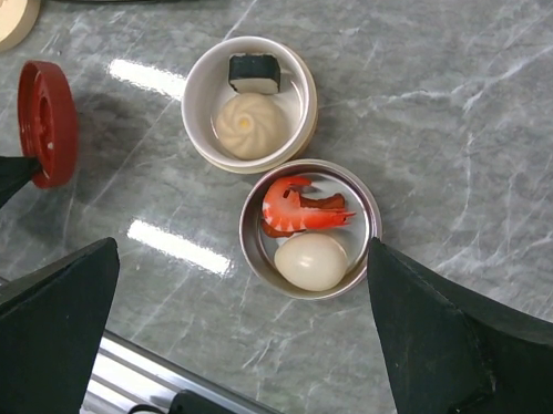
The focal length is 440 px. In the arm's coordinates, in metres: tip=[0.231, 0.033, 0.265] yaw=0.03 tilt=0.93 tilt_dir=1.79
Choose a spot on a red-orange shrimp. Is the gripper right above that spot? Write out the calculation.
Red-orange shrimp: at (283, 211)
Going straight down, the gripper lands at: (313, 225)
Error right in the image ≈ -0.025 m
Error up in the image ≈ 0.011 m
Image right, in the arm's axes = (cos(yaw), sin(yaw)) = (cos(0.03), sin(0.03)) = (1.000, 0.030)
Image up, in the arm's axes = (-sin(yaw), cos(yaw)) = (-0.030, 1.000)
Move = error right × image right + error up × image up = -0.025 × (1.000, 0.030) + 0.011 × (-0.030, 1.000) = (-0.025, 0.010) m
New position = tip + move = (0.231, 0.033) + (-0.025, 0.010) = (0.206, 0.043) m
Length of the move = √((-0.025)² + 0.010²) = 0.027 m
Lined up (within 0.02 m)? 0.027 ≥ 0.02, so no
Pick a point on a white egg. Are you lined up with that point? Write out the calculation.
White egg: at (311, 261)
Going straight down, the gripper lands at: (313, 225)
Error right in the image ≈ -0.002 m
Error up in the image ≈ -0.030 m
Image right, in the arm's axes = (cos(yaw), sin(yaw)) = (cos(0.03), sin(0.03)) = (1.000, 0.030)
Image up, in the arm's axes = (-sin(yaw), cos(yaw)) = (-0.030, 1.000)
Move = error right × image right + error up × image up = -0.002 × (1.000, 0.030) + (-0.030) × (-0.030, 1.000) = (-0.001, -0.030) m
New position = tip + move = (0.231, 0.033) + (-0.001, -0.030) = (0.230, 0.003) m
Length of the move = √((-0.001)² + (-0.030)²) = 0.030 m
Lined up (within 0.02 m)? 0.030 ≥ 0.02, so no
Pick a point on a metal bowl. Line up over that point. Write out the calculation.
Metal bowl: at (255, 242)
Going straight down, the gripper lands at: (313, 225)
Error right in the image ≈ -0.055 m
Error up in the image ≈ -0.017 m
Image right, in the arm's axes = (cos(yaw), sin(yaw)) = (cos(0.03), sin(0.03)) = (1.000, 0.030)
Image up, in the arm's axes = (-sin(yaw), cos(yaw)) = (-0.030, 1.000)
Move = error right × image right + error up × image up = -0.055 × (1.000, 0.030) + (-0.017) × (-0.030, 1.000) = (-0.054, -0.019) m
New position = tip + move = (0.231, 0.033) + (-0.054, -0.019) = (0.177, 0.014) m
Length of the move = √((-0.054)² + (-0.019)²) = 0.057 m
Lined up before the move (within 0.02 m)? 0.057 ≥ 0.02, so no
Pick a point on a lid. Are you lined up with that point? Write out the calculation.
Lid: at (55, 117)
Going straight down, the gripper lands at: (313, 225)
Error right in the image ≈ -0.205 m
Error up in the image ≈ 0.087 m
Image right, in the arm's axes = (cos(yaw), sin(yaw)) = (cos(0.03), sin(0.03)) = (1.000, 0.030)
Image up, in the arm's axes = (-sin(yaw), cos(yaw)) = (-0.030, 1.000)
Move = error right × image right + error up × image up = -0.205 × (1.000, 0.030) + 0.087 × (-0.030, 1.000) = (-0.208, 0.081) m
New position = tip + move = (0.231, 0.033) + (-0.208, 0.081) = (0.023, 0.114) m
Length of the move = √((-0.208)² + 0.081²) = 0.223 m
Lined up (within 0.02 m)? 0.223 ≥ 0.02, so no
